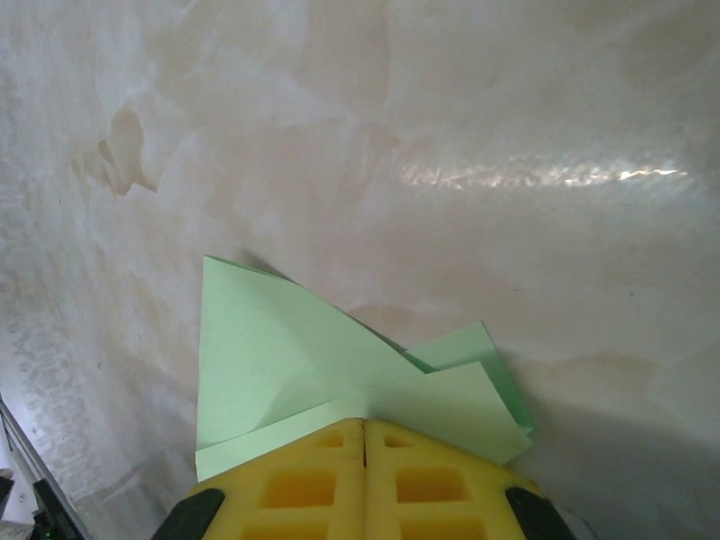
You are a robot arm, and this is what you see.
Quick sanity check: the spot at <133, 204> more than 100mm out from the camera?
yes
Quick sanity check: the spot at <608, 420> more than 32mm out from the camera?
yes
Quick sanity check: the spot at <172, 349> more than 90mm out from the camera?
yes
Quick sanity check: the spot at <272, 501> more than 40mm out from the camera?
yes
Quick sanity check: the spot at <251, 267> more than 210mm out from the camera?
no
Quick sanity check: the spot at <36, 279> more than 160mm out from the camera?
yes
